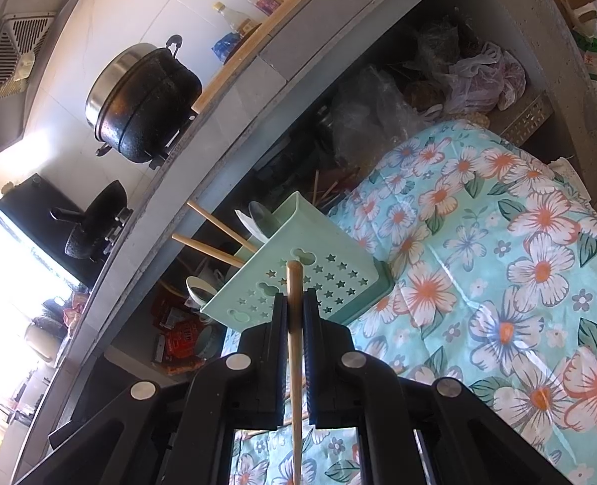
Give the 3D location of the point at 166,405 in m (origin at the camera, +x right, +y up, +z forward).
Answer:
(-0.034, -0.044, 0.068)

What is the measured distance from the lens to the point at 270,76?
0.369 m

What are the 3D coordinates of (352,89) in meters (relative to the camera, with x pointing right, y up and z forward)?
(0.119, 0.332, 0.607)

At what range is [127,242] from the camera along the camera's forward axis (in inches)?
20.95

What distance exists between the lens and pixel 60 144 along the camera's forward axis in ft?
3.206

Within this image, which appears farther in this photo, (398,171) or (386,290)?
(398,171)

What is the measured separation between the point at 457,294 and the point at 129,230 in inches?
21.06

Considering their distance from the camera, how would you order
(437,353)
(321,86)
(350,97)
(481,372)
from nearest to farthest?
(481,372) → (437,353) → (321,86) → (350,97)

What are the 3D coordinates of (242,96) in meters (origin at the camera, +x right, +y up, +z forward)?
(-0.076, 0.200, 0.385)

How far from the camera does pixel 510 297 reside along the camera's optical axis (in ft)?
0.678

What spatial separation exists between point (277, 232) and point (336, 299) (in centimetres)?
10.8

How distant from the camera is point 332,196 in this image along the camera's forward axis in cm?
62.4

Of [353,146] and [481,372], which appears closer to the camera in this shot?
[481,372]

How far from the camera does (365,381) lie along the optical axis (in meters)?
0.071

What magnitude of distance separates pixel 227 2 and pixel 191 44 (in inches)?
7.12

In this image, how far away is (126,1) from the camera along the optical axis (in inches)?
26.85

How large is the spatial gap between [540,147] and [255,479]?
737mm

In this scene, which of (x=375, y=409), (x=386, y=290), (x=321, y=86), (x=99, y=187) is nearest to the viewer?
(x=375, y=409)

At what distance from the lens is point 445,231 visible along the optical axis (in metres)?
0.303

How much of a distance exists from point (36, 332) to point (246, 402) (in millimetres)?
1685

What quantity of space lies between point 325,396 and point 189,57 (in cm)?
104.0

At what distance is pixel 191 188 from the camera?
0.466m

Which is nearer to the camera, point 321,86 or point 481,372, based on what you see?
point 481,372
